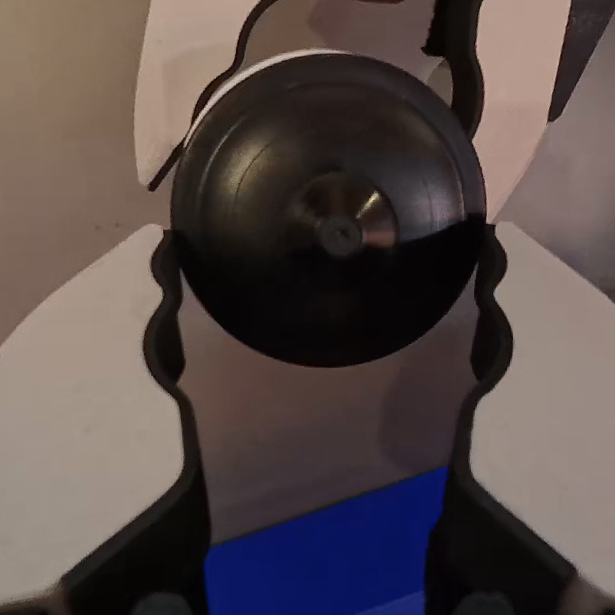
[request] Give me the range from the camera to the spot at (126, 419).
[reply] The spot at (126, 419) lies at roughly 8.1 cm from the camera.
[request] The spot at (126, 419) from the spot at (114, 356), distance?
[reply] The spot at (126, 419) and the spot at (114, 356) sit about 1.3 cm from each other.
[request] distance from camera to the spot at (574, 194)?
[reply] By my estimate, the spot at (574, 194) is 34.4 cm from the camera.
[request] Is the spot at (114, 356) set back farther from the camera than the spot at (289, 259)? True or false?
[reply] false
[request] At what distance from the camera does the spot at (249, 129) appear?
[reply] Looking through the camera, the spot at (249, 129) is about 11.6 cm away.
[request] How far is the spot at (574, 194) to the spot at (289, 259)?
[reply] As the crow flies, the spot at (574, 194) to the spot at (289, 259) is 27.9 cm.
